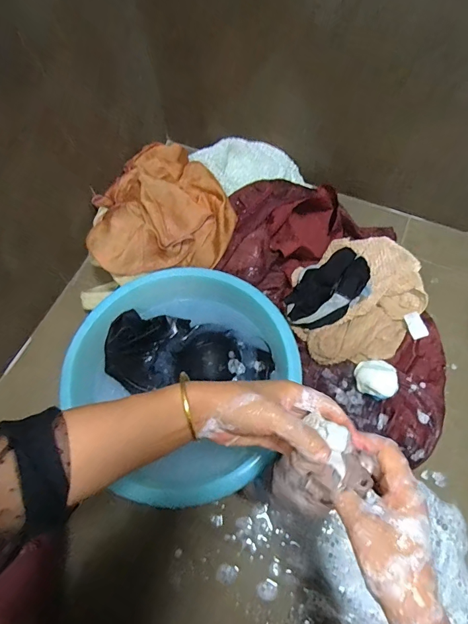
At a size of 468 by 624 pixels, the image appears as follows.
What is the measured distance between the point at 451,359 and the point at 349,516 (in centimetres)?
47.2

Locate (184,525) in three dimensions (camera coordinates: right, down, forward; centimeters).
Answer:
(-7.4, 31.6, 56.4)

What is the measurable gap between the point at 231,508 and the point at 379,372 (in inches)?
12.51

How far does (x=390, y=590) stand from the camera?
273 millimetres

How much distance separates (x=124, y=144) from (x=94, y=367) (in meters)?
0.489

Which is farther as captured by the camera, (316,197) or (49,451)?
(316,197)

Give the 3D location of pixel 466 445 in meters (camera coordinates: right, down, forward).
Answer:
(0.368, 0.212, 0.606)

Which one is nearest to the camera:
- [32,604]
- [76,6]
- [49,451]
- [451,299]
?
[49,451]

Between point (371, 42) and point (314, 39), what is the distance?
0.094m

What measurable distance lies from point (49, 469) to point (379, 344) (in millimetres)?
533

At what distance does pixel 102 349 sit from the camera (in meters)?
0.601

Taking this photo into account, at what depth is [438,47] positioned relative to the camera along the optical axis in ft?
1.785

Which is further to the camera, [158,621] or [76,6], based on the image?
[76,6]

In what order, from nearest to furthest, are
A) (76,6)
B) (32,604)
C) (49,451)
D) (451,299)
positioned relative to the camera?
(49,451)
(32,604)
(76,6)
(451,299)

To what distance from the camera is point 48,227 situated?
724 mm

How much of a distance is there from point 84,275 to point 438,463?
2.348 feet

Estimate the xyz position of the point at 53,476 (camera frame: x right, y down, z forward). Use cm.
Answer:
(-13.2, 12.1, 28.1)

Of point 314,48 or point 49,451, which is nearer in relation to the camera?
point 49,451

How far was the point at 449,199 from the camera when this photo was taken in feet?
2.362

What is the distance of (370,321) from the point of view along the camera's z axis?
2.144 ft

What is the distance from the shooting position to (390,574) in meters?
0.277

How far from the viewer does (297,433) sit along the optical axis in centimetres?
31.5

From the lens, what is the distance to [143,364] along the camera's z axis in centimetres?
62.1
